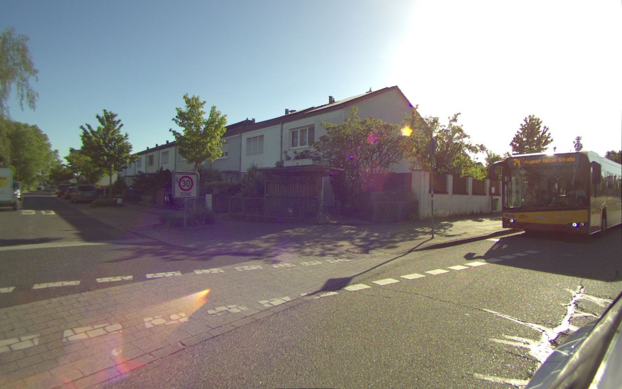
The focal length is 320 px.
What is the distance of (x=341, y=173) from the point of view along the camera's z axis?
54.1 feet

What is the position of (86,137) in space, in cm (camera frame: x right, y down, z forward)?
(-1739, -401, 2543)

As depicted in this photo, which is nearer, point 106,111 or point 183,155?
point 183,155

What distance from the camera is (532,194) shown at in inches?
518

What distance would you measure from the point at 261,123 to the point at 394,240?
2124cm

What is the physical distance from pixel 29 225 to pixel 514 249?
16745mm

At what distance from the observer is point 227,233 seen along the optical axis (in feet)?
34.6

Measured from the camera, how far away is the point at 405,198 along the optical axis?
15416mm

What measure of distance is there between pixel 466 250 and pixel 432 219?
639 cm

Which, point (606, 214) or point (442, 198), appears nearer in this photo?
point (606, 214)

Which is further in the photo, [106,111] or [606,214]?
[106,111]

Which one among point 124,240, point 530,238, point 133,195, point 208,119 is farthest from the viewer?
point 133,195

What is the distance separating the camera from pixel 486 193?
64.7 feet

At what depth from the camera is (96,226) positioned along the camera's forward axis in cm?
1330

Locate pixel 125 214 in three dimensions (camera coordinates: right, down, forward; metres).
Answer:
(-10.62, 1.35, 18.85)

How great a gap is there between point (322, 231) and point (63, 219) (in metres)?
12.9

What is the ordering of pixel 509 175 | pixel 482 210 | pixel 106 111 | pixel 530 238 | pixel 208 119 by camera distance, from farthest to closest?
1. pixel 106 111
2. pixel 482 210
3. pixel 208 119
4. pixel 509 175
5. pixel 530 238

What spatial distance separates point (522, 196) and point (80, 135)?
3035cm

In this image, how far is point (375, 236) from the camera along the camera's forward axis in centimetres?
1020

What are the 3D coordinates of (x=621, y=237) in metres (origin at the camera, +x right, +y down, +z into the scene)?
(10.95, 1.57, 11.21)

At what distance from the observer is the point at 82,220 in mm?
15554

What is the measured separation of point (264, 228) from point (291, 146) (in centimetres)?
1198

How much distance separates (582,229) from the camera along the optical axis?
10.2m
